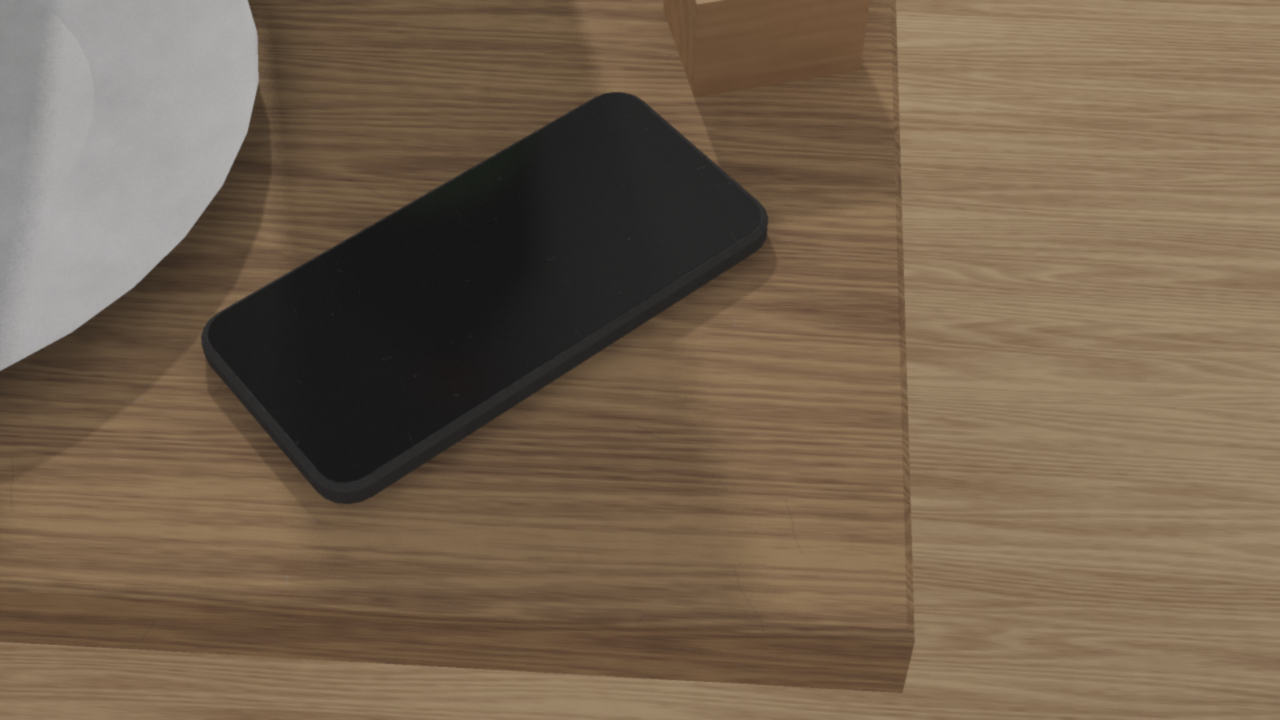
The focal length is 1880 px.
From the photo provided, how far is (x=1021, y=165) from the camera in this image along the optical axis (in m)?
1.45

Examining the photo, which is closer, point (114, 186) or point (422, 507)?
point (422, 507)

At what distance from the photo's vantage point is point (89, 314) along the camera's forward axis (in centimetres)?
47.7

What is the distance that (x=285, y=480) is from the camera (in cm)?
46.5

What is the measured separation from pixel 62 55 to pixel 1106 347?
942mm

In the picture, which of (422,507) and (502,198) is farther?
(502,198)

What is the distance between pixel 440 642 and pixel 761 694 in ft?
2.45

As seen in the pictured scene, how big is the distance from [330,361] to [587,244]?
0.08 m

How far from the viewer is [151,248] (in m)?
0.49

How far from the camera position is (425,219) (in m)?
0.51

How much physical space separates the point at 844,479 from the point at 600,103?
13.8cm

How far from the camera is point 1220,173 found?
4.744 feet

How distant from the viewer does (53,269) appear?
1.610 ft

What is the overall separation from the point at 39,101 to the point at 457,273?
0.14m

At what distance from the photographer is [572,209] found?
20.01 inches

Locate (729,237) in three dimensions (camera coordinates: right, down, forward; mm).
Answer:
(24, -33, 502)

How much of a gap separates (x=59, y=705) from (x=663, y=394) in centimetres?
81.0

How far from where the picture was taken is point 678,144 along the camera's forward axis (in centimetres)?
52.3

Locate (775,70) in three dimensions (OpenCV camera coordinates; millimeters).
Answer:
(39, -84, 544)

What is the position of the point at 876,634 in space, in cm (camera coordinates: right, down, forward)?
(5.5, 6.4, 44.0)
